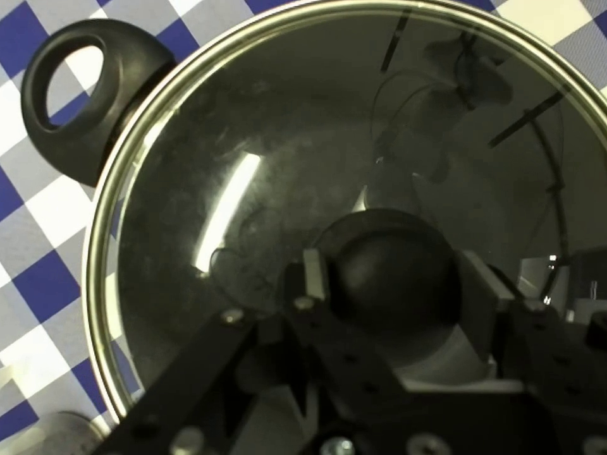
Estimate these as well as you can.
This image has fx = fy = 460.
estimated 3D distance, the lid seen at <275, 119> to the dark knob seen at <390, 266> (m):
0.107
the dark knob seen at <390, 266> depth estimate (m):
0.161
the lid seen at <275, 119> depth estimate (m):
0.232
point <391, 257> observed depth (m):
0.163
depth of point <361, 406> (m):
0.084
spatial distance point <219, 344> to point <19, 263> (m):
0.306
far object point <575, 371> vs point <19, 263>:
point <19, 263>
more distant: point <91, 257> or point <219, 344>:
point <91, 257>
